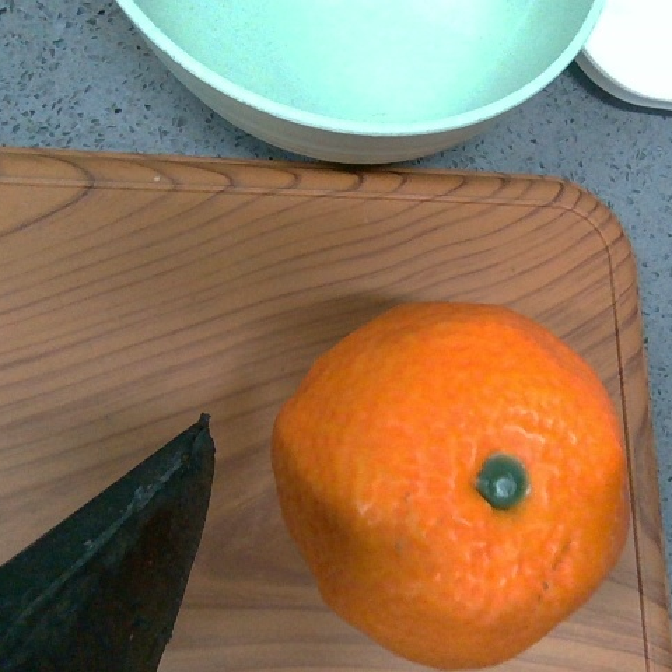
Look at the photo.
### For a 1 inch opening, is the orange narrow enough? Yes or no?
No

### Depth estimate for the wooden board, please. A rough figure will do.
It's roughly 6 inches from the lens.

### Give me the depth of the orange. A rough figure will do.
Its depth is about 4 inches.

